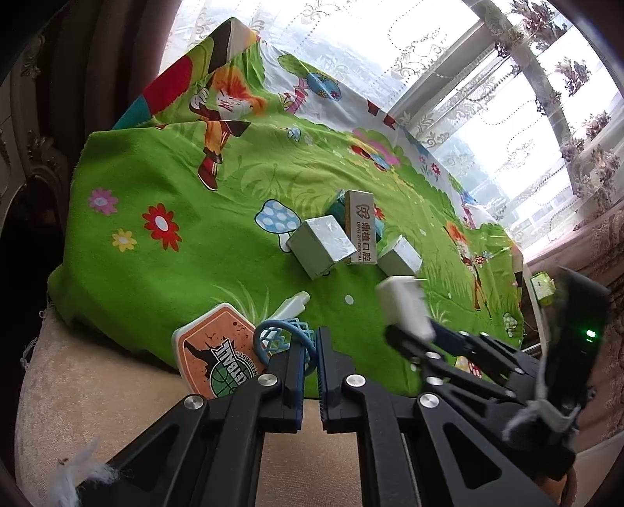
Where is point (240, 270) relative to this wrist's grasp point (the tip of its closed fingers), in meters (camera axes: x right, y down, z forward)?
(-0.052, -0.034, 0.052)

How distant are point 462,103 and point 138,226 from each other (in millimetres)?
767

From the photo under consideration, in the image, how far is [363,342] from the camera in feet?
0.708

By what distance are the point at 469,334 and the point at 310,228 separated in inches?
6.41

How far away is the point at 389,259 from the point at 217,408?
0.242 m

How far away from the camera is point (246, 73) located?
0.287 m

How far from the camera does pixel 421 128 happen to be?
21.45 inches

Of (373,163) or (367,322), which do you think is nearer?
(367,322)

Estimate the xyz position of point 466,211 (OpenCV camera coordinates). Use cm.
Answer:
(50.3, -18.5, 62.6)

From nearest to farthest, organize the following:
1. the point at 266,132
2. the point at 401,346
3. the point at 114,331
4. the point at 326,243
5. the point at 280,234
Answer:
the point at 114,331, the point at 401,346, the point at 326,243, the point at 280,234, the point at 266,132

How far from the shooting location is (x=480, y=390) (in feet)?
0.322

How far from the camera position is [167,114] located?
7.18 inches

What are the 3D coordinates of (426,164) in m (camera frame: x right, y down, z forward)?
(0.343, -0.303, 0.584)

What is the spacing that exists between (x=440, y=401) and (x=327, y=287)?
0.166 metres

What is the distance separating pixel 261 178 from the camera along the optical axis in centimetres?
25.0

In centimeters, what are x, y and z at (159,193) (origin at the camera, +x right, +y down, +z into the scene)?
(-10.7, -5.5, 14.3)

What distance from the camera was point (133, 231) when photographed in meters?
0.122

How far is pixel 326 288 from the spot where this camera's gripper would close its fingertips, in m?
0.095

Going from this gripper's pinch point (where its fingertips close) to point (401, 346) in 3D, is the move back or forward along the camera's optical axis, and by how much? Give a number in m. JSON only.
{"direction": "forward", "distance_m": 0.027}

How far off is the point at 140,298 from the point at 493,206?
960 millimetres

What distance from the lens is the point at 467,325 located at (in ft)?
1.132

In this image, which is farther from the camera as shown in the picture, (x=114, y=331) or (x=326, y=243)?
(x=326, y=243)

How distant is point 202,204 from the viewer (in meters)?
0.185

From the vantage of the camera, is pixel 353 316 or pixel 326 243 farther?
pixel 353 316

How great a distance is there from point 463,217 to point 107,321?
79.8 centimetres

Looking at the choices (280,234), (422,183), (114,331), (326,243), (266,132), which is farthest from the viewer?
(422,183)

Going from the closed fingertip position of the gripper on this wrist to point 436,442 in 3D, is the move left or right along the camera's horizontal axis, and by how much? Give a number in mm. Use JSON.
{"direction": "right", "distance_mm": 36}
